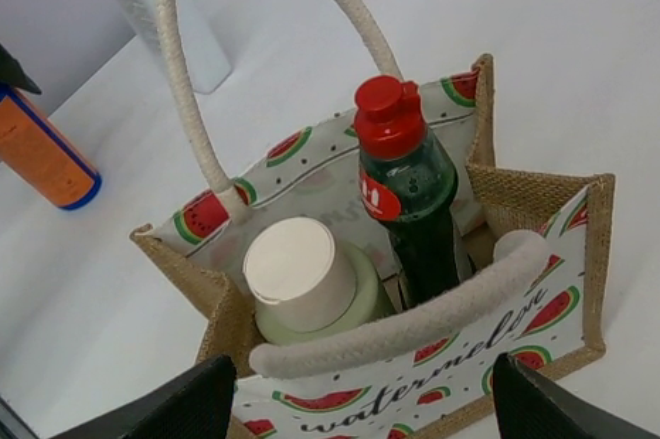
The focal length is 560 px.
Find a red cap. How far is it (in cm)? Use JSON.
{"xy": [388, 123], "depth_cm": 23.5}
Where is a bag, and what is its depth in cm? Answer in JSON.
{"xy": [332, 409], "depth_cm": 26.8}
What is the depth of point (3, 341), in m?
0.502
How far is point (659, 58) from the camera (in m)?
0.453
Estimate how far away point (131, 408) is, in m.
0.105
